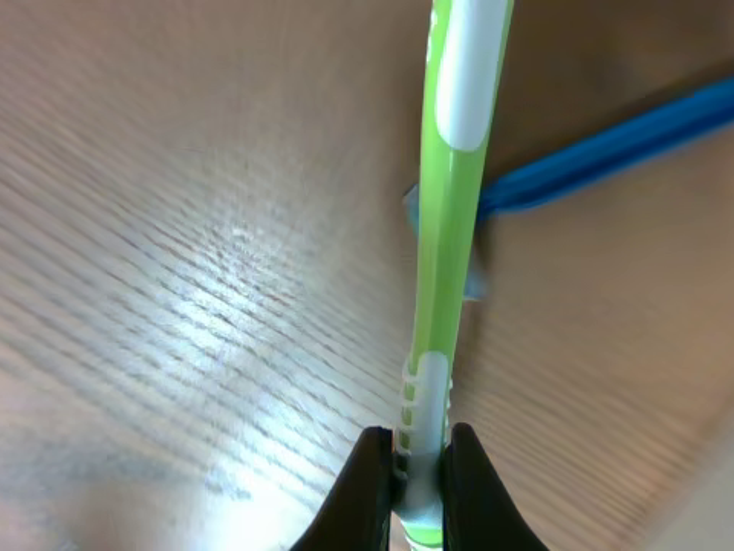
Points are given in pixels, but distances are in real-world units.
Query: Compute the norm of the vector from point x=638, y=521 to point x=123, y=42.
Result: ~9.4 inches
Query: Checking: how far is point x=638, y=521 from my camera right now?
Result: ~7.2 inches
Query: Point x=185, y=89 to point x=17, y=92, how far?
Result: ~1.9 inches
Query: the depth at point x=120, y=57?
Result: ~5.7 inches
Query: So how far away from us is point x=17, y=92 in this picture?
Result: ~5.8 inches
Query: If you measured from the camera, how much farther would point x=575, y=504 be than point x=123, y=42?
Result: ~1.5 inches
